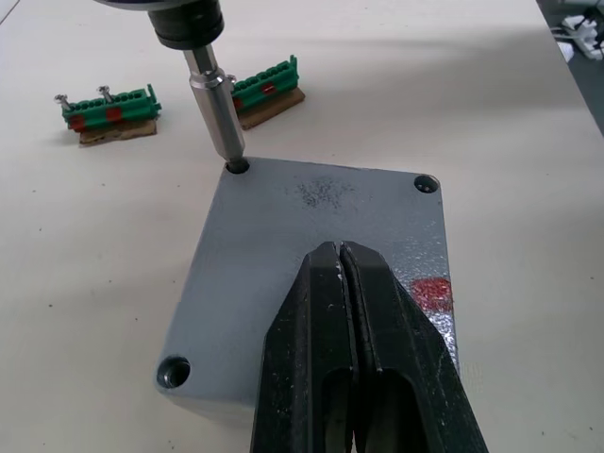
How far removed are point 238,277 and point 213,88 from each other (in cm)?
5.3

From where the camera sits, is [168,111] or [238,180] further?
[168,111]

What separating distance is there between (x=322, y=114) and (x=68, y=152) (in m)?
0.145

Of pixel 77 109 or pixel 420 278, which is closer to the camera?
pixel 420 278

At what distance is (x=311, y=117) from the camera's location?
222 mm

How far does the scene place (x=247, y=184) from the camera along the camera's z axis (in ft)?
0.397

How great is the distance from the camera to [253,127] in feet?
0.708

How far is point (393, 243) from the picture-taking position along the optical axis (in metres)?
0.109

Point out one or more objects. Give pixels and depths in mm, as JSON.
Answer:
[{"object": "lid", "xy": [269, 236], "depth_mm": 110}]

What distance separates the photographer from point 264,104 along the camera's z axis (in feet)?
0.719

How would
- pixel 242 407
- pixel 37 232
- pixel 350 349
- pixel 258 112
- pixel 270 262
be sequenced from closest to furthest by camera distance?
1. pixel 350 349
2. pixel 242 407
3. pixel 270 262
4. pixel 37 232
5. pixel 258 112

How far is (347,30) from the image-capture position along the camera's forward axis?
27.5 cm

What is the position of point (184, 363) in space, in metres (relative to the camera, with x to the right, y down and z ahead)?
(-0.029, 0.035, 0.092)

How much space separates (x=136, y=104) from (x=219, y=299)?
14.8 cm

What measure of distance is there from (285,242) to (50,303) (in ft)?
0.372

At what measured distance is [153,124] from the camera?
210mm

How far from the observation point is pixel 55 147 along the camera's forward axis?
204 millimetres

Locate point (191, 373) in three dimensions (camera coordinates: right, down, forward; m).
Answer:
(-0.027, 0.036, 0.089)
